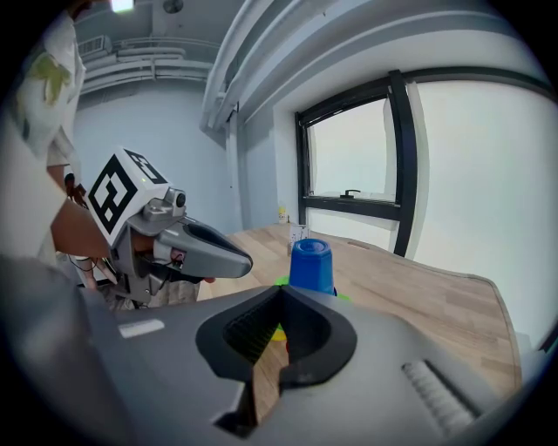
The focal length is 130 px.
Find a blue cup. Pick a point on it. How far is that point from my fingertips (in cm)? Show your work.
Where the fingertips would meet: pixel (273, 282), depth ≈ 10.7 cm
Blue cup: pixel (311, 264), depth ≈ 13.4 cm
Ahead = object depth - fingertip depth = 13.4 - 10.7 = 2.7 cm
Right of the fingertips ≈ 3.9 cm
Down from the fingertips ≈ -0.7 cm
Distance = sqrt(ahead^2 + right^2 + down^2) = sqrt(2.7^2 + 3.9^2 + (-0.7)^2) = 4.8 cm
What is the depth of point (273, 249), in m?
0.655
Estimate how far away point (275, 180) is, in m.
1.145
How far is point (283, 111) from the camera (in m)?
1.029
